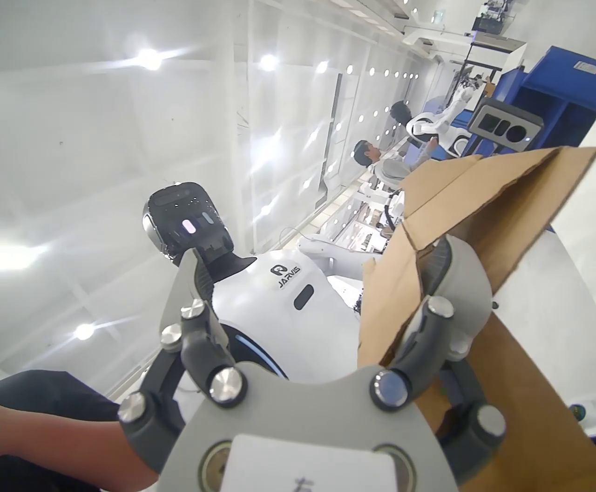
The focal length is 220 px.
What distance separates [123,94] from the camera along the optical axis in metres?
2.619

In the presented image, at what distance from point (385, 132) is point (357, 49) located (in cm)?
263.7

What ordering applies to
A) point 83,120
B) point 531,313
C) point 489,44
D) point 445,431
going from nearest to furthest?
1. point 445,431
2. point 531,313
3. point 83,120
4. point 489,44

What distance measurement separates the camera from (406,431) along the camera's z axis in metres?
0.050

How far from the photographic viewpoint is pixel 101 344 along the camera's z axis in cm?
344.8

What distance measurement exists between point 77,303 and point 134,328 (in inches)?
44.97

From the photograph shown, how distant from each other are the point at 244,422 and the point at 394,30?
8.191m

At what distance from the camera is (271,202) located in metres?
5.351

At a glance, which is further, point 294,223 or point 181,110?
point 294,223

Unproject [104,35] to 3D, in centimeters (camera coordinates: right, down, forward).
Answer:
(-243.8, -228.1, 222.4)

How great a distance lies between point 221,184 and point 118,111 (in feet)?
6.155

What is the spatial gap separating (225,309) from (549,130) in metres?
1.480

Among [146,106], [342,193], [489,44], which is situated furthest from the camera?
[342,193]

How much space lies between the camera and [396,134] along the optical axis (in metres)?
7.234

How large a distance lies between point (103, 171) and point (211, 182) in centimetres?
161.3

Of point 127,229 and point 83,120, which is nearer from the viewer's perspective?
point 83,120

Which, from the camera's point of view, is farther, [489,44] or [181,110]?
[489,44]

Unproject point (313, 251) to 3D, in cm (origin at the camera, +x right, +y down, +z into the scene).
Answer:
(1.0, 5.5, 66.6)

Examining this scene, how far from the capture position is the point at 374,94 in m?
6.652

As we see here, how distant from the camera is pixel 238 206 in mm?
4674

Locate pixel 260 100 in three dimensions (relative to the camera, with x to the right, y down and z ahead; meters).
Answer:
(-0.957, -2.476, 4.117)

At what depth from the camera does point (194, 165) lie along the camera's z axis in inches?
145.66

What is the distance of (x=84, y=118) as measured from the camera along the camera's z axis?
2.397 m
